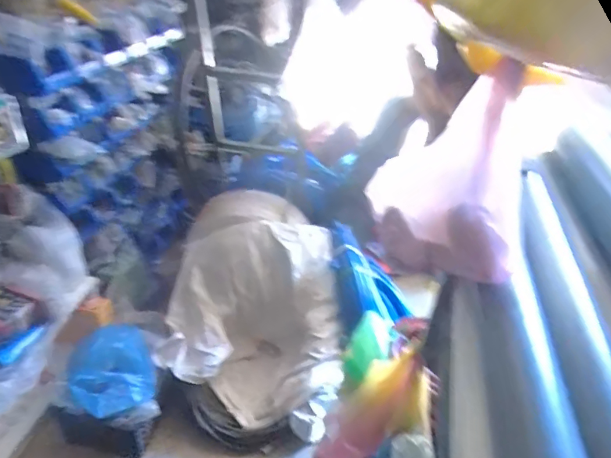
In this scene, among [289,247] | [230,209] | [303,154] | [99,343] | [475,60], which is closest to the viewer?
[475,60]

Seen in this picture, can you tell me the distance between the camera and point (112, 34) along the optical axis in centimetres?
188.8

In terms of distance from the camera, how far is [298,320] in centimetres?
182.6

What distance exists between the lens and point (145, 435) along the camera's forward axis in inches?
63.95

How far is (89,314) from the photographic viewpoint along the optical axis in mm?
1693

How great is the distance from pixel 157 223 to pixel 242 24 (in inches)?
46.11

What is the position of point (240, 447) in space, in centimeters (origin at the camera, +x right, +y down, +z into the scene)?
(-23.0, 77.0, 162.1)

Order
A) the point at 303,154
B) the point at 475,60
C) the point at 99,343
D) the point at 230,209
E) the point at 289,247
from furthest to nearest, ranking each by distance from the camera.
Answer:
1. the point at 303,154
2. the point at 230,209
3. the point at 289,247
4. the point at 99,343
5. the point at 475,60

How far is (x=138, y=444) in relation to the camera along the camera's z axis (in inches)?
63.41

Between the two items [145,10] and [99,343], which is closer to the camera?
[99,343]

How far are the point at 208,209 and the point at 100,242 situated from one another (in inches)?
18.95

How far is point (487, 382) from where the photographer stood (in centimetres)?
60.6

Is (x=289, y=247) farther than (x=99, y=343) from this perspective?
Yes

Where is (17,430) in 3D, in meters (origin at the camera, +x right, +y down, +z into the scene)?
(-0.981, 0.688, 1.570)

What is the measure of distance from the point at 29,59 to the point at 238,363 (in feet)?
4.17

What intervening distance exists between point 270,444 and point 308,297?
544 mm

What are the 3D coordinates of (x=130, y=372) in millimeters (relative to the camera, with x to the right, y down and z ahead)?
(-577, 471, 1516)

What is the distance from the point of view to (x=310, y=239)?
6.601 feet

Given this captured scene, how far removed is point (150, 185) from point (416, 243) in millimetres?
1701

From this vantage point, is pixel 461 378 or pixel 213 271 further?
pixel 213 271

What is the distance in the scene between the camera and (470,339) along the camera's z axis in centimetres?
68.5

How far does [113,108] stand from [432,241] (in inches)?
58.82

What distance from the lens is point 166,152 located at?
216.6 cm
